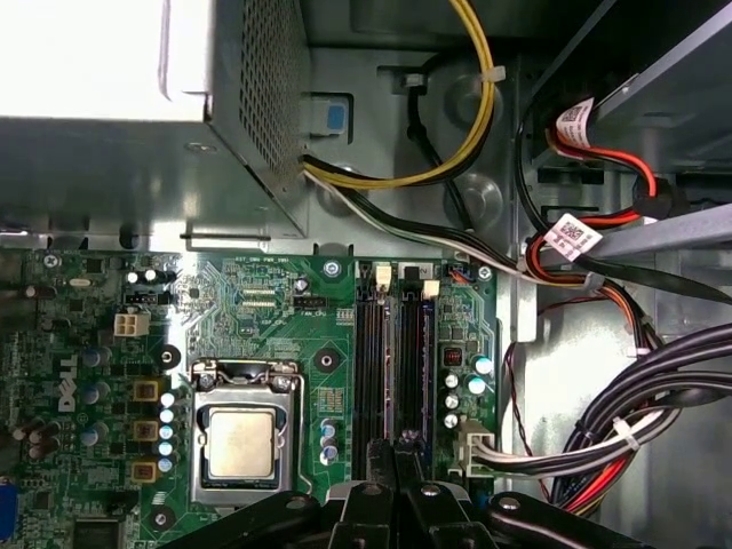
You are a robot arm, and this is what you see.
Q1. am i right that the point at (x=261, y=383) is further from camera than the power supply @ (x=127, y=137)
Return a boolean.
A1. True

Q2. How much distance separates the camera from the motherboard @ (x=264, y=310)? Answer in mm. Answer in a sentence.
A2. The camera is separated from the motherboard @ (x=264, y=310) by 215 mm.

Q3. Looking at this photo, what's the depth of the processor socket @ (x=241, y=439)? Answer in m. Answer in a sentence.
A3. Along the camera's viewing axis, the processor socket @ (x=241, y=439) is 0.206 m out.

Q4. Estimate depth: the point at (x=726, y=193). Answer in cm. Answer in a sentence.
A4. In this image, the depth of the point at (x=726, y=193) is roughly 22.7 cm.

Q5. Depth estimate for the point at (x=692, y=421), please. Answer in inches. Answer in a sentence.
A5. Relative to the camera, the point at (x=692, y=421) sits at a depth of 9.3 in.

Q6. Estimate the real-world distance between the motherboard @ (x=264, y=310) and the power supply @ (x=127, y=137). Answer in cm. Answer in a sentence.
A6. Taking depth into account, the motherboard @ (x=264, y=310) and the power supply @ (x=127, y=137) are 13.7 cm apart.

